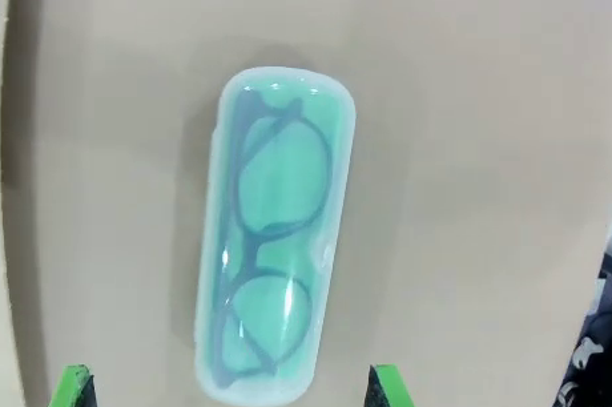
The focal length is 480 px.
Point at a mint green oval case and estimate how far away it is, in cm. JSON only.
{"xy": [284, 133], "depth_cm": 20.5}
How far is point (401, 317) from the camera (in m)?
0.254
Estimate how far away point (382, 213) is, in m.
0.236
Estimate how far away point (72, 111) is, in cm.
21.2
